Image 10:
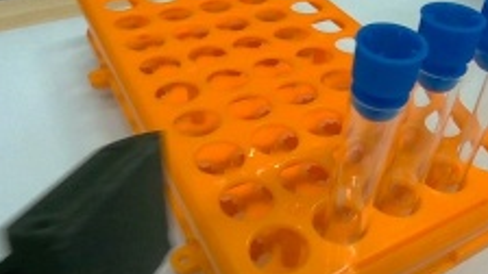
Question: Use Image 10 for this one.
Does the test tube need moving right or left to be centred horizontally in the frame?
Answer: Left.

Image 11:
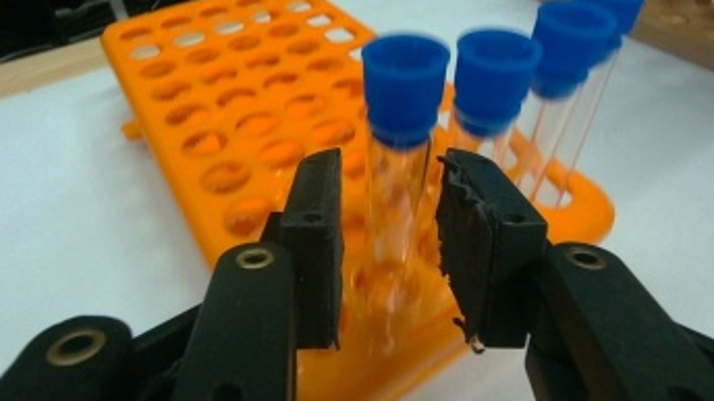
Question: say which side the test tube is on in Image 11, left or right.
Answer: Right.

